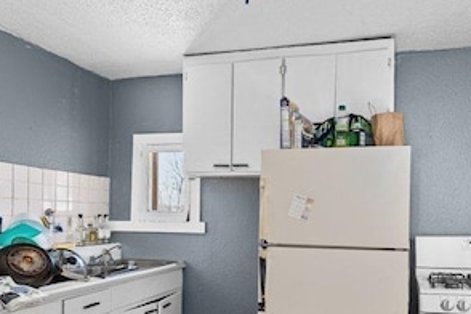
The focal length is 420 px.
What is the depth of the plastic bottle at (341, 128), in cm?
240.4
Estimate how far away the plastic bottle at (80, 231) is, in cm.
310.5
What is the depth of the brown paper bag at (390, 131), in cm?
238.9
